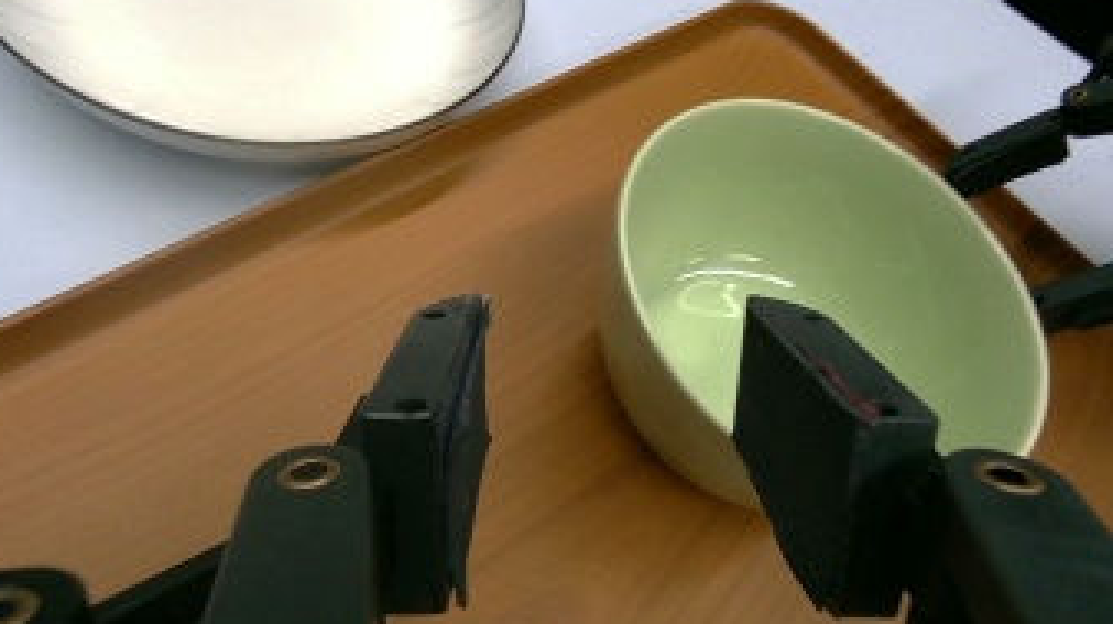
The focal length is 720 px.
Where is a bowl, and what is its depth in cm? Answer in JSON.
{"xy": [275, 44], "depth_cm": 25.8}
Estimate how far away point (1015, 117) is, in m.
0.372
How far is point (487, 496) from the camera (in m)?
0.198
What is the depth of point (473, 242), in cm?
24.0
